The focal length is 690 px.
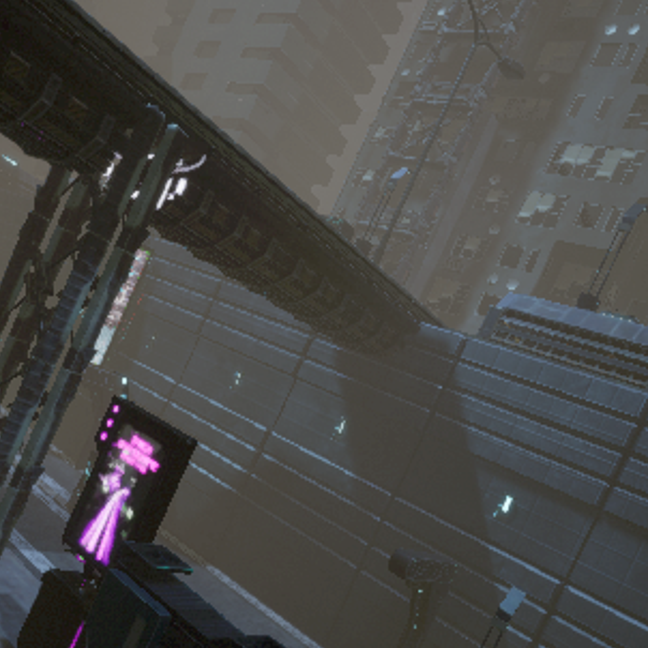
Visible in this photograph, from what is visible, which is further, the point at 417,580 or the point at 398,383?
the point at 398,383

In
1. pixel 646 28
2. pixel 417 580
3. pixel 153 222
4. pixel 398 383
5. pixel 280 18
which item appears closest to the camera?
pixel 153 222

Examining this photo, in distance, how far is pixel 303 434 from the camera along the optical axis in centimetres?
2657

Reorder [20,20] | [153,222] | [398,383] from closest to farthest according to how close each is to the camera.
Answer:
[20,20] < [153,222] < [398,383]

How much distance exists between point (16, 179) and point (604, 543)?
4343cm

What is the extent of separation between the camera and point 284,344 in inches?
1112

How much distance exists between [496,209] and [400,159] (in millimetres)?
6421

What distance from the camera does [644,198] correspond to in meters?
38.0

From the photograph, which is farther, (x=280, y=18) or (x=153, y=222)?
(x=280, y=18)

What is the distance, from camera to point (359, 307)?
73.8ft

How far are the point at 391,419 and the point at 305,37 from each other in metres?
44.3

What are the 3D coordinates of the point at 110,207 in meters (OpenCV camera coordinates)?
(-4.69, -2.47, 14.83)

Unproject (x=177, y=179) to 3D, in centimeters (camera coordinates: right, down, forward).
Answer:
(-353, -331, 1633)

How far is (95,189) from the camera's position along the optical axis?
15.2 meters

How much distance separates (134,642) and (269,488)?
50.9ft

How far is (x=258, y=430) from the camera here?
2746 cm

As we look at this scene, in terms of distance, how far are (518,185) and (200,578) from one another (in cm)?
2884

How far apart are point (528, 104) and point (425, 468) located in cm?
2859

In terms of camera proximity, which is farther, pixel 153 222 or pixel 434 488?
pixel 434 488

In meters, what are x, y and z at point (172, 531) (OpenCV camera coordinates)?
(-6.58, 9.01, 28.24)

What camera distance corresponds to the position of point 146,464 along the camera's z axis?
1306 centimetres

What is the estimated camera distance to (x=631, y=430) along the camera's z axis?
20.8 m

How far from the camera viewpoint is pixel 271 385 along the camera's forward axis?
92.4 ft
